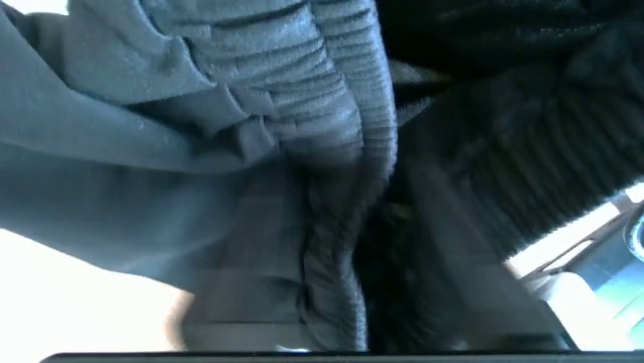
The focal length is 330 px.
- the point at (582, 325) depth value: 34.4 cm
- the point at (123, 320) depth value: 112.3 cm
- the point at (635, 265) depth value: 36.8 cm
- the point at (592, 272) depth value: 36.1 cm
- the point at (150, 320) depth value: 113.7 cm
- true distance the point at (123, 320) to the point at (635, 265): 134.2 cm
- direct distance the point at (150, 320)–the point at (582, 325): 122.4 cm
